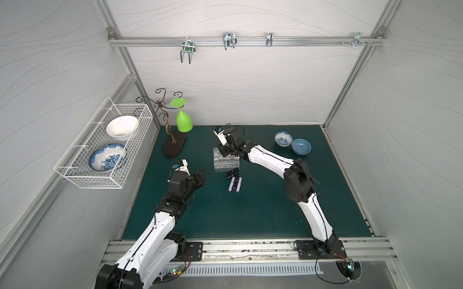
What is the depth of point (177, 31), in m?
0.816
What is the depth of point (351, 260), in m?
0.727
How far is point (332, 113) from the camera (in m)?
1.174
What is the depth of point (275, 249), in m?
0.764
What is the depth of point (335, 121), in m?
1.215
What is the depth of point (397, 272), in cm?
71.0
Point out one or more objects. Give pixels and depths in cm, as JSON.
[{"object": "metal clip hook", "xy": [269, 41], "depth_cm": 80.0}, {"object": "copper wire stand black base", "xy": [172, 145], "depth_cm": 111.1}, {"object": "white wire basket", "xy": [102, 154], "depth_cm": 64.6}, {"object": "white bowl", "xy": [125, 125], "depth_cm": 73.6}, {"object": "blue floral plate", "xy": [106, 157], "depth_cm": 65.7}, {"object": "metal hook", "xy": [357, 38], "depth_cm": 78.8}]
